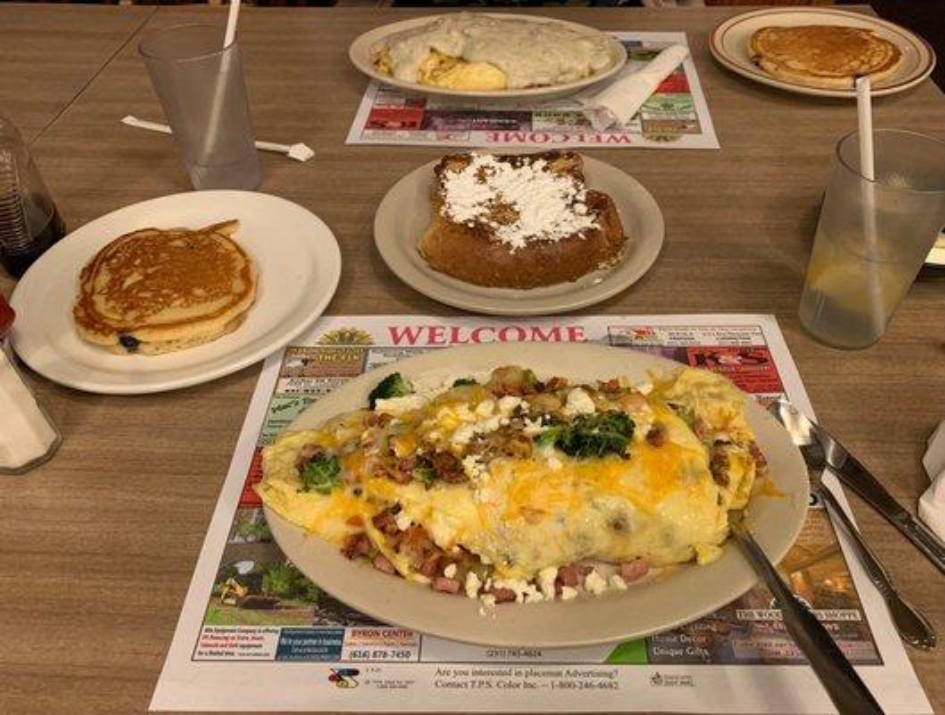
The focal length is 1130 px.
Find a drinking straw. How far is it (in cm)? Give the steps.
Pixel: (869, 201)
Endpoints: (861, 77), (878, 333)
Apparent size = sqrt((878 - 861)^2 + (333 - 77)^2) = 257 px
Real size: about 17.3 cm
Distance from the camera = focal length * real size / apparent size = 1130 * 17.3 / 257 = 76.1 cm
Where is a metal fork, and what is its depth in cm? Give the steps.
Pixel: (867, 556)
Endpoints: (776, 404), (926, 649)
Apparent size = sqrt((926 - 776)^2 + (649 - 404)^2) = 287 px
Real size: about 16.6 cm
Distance from the camera = focal length * real size / apparent size = 1130 * 16.6 / 287 = 65.4 cm
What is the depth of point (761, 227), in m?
0.946
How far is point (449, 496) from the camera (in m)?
0.658
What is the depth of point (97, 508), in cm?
73.0
